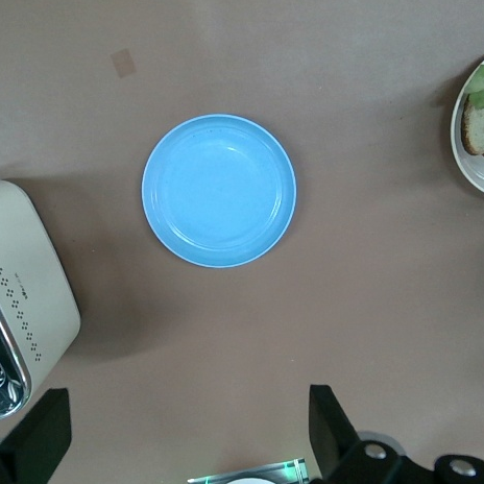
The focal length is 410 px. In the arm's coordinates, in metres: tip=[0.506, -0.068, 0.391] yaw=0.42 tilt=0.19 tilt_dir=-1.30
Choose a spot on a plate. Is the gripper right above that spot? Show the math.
Plate: at (218, 191)
Going straight down, the gripper lands at: (217, 210)
Error right in the picture ≈ 0.001 m
Error up in the picture ≈ 0.025 m
Picture right, in the arm's axes = (cos(yaw), sin(yaw)) = (cos(0.42), sin(0.42)) = (0.913, 0.408)
Picture up, in the arm's axes = (-sin(yaw), cos(yaw)) = (-0.408, 0.913)
Move = error right * picture right + error up * picture up = 0.001 * (0.913, 0.408) + 0.025 * (-0.408, 0.913) = (-0.009, 0.023) m
Goal = tip + move = (0.506, -0.068) + (-0.009, 0.023) = (0.497, -0.045) m
Distance to move = sqrt((-0.009)^2 + 0.023^2) = 0.025 m
Lined up (within 0.02 m)? 0.025 >= 0.02, so no
